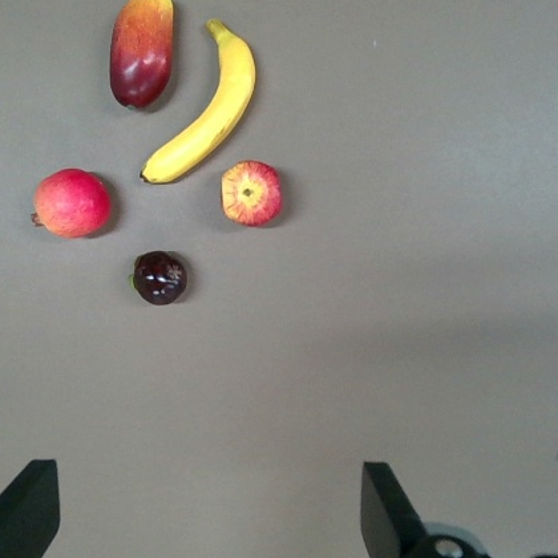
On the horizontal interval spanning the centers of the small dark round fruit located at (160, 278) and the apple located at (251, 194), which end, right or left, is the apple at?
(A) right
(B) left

(A)

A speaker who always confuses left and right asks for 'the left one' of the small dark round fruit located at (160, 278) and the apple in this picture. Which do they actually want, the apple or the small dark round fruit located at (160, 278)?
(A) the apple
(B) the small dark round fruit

(A)

